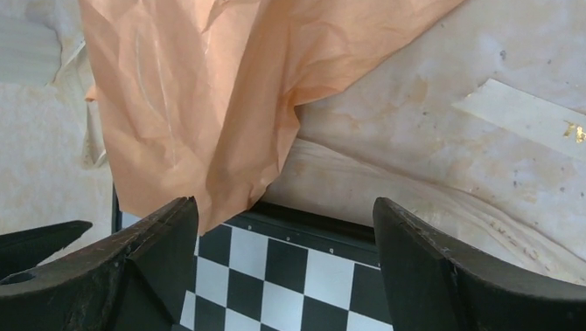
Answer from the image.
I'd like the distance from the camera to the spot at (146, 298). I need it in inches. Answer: Around 3.9 in.
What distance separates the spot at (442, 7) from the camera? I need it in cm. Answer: Around 24.4 cm.
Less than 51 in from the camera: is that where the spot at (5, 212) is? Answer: Yes.
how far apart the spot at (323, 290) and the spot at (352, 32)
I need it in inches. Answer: Around 7.4 in.
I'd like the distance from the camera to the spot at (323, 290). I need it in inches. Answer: Around 10.8 in.
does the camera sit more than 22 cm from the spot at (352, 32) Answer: Yes.
